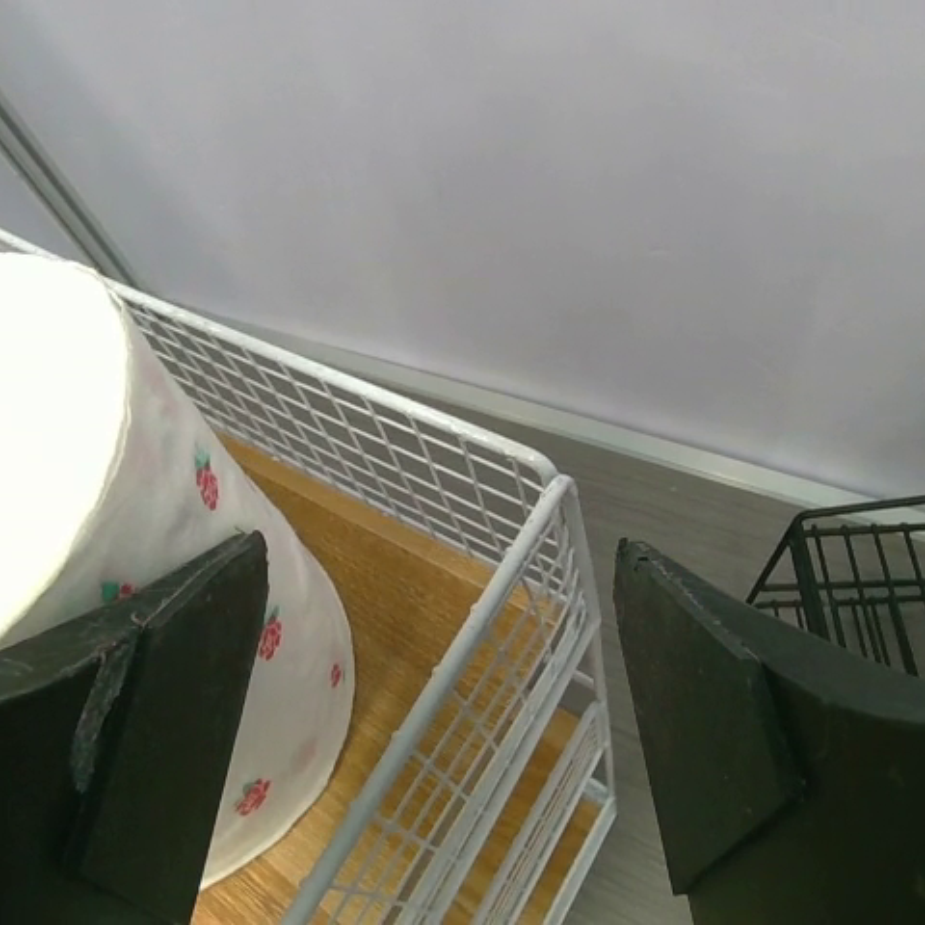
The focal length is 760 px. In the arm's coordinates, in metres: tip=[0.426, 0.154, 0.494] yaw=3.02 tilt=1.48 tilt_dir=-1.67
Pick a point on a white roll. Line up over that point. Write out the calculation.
White roll: pixel (26, 471)
Where the gripper would land: (486, 669)
Offset right in the picture ≈ -0.046 m
Offset up in the picture ≈ -0.012 m (as if seen from straight overhead; perspective puts the point's pixel above the landing spot)
Picture right, in the arm's axes = (cos(yaw), sin(yaw)) = (cos(3.02), sin(3.02)) = (-0.993, 0.121)
Picture up, in the arm's axes = (-sin(yaw), cos(yaw)) = (-0.121, -0.993)
Move = offset right × picture right + offset up × picture up = -0.046 × (-0.993, 0.121) + (-0.012) × (-0.121, -0.993) = (0.047, 0.006) m
Goal = tip + move = (0.426, 0.154) + (0.047, 0.006) = (0.473, 0.160) m
Length of the move = √(0.047² + 0.006²) = 0.047 m
Lined up before the move (within 0.02 m)? 0.047 ≥ 0.02, so no
